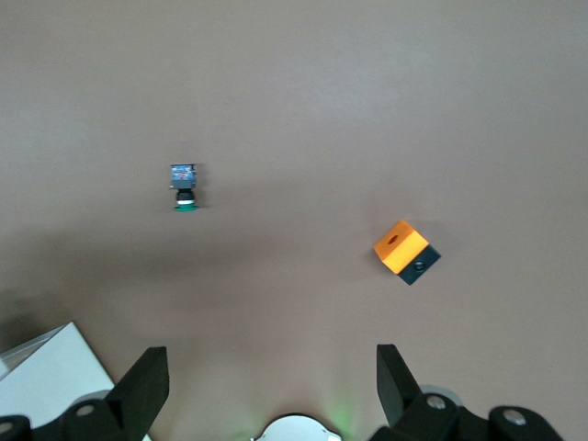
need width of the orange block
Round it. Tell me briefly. Approximately 7 cm.
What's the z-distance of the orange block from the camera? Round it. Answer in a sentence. The camera is 56 cm from the orange block.
